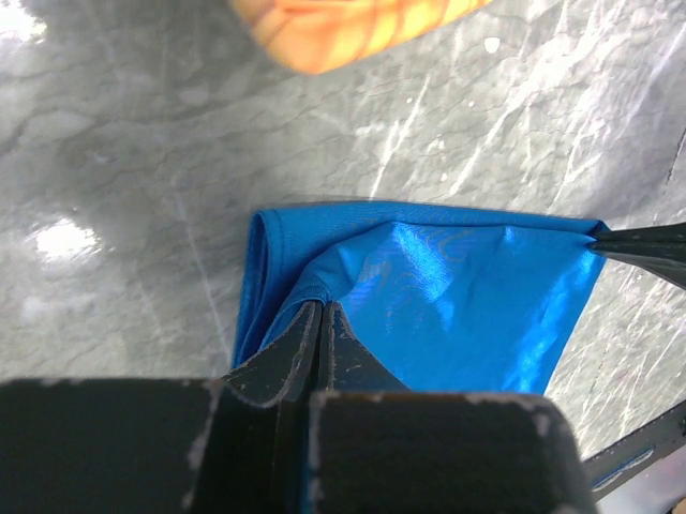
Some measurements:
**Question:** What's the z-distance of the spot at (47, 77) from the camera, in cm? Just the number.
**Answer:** 11.8

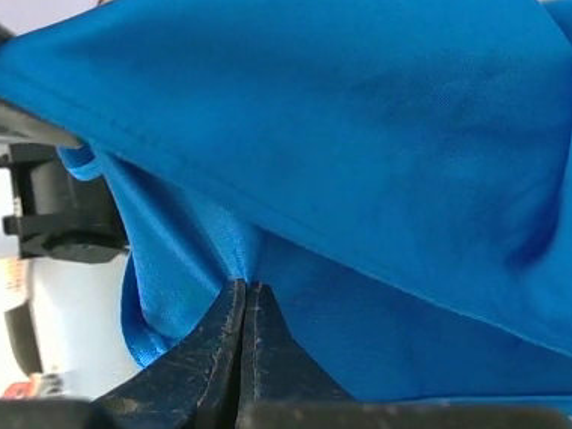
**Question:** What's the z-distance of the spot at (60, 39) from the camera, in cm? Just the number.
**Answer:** 12.8

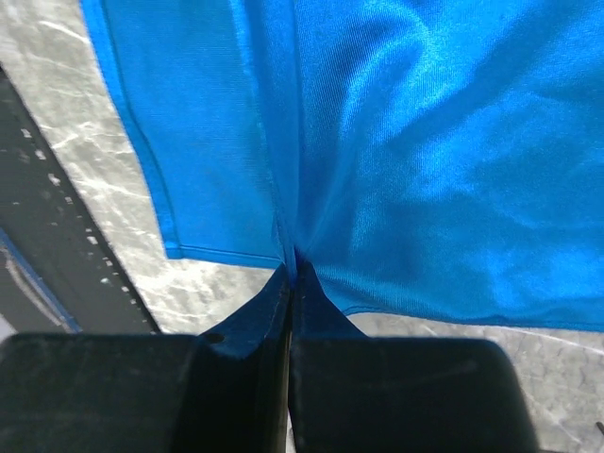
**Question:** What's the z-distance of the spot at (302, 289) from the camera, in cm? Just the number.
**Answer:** 11.0

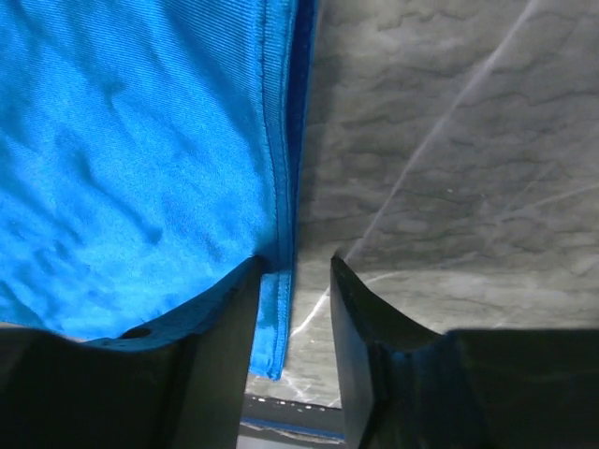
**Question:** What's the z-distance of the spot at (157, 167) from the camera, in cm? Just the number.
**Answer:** 12.4

